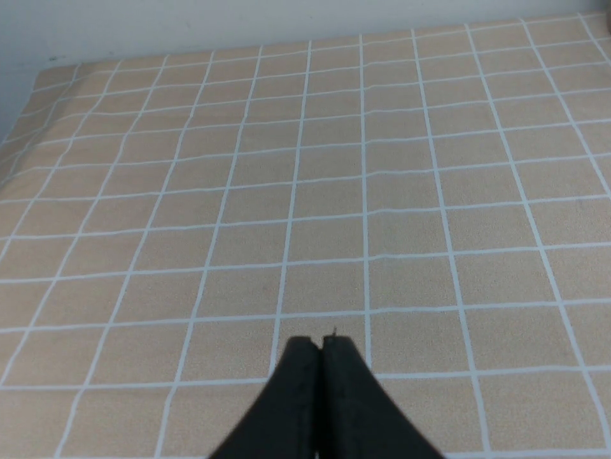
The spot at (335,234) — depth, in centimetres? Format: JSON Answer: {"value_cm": 32.0}
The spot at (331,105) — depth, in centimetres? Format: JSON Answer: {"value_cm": 42.1}
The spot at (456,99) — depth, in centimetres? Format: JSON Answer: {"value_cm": 40.6}
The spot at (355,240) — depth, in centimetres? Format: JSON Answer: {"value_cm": 31.4}
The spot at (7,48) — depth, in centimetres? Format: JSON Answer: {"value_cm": 53.2}
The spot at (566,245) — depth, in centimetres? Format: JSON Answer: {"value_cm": 29.1}
